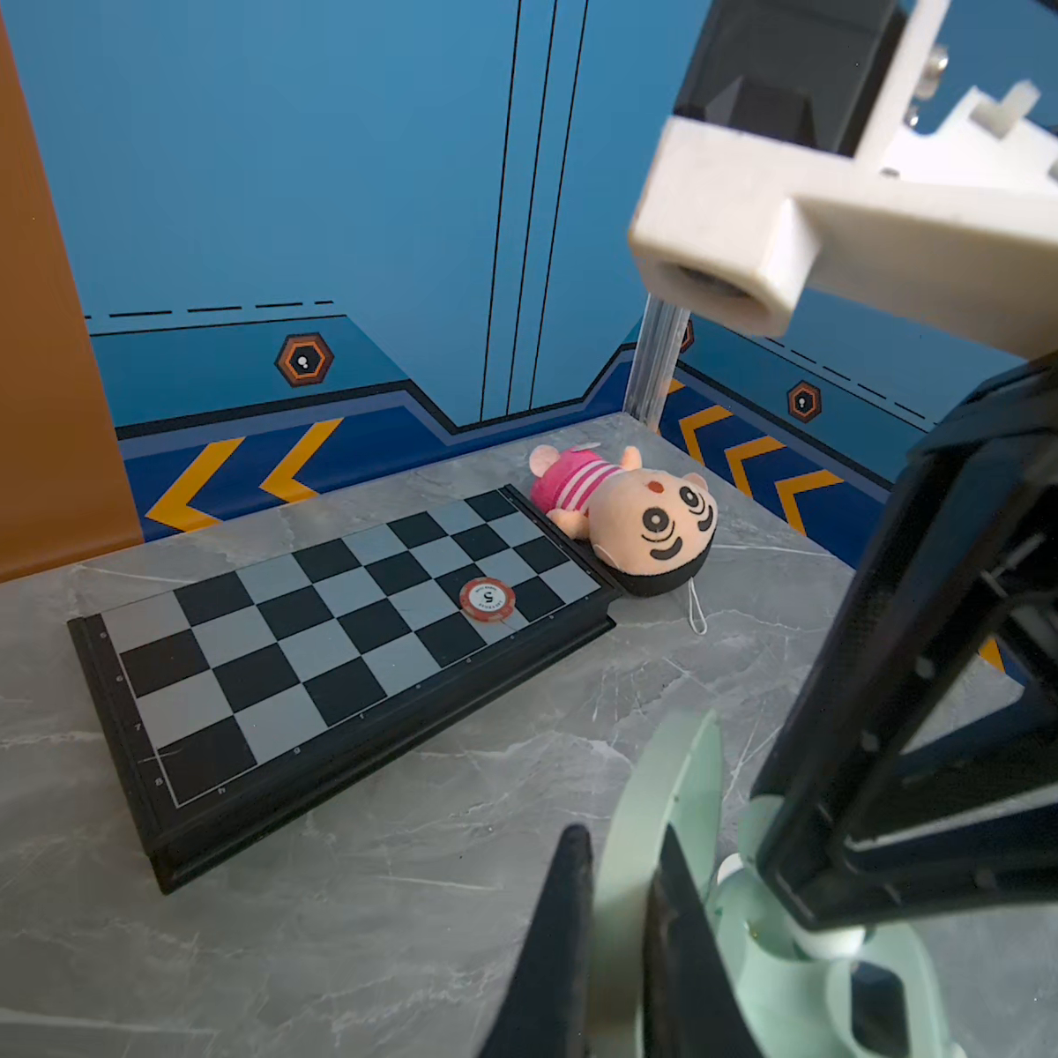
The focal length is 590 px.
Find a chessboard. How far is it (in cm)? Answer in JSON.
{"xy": [271, 677], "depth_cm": 34.9}
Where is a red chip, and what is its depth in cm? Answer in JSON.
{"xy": [489, 597], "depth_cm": 43.5}
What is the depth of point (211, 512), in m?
0.508
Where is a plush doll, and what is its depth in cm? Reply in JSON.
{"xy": [642, 512], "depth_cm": 49.2}
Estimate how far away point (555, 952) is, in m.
0.066
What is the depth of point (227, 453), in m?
0.493
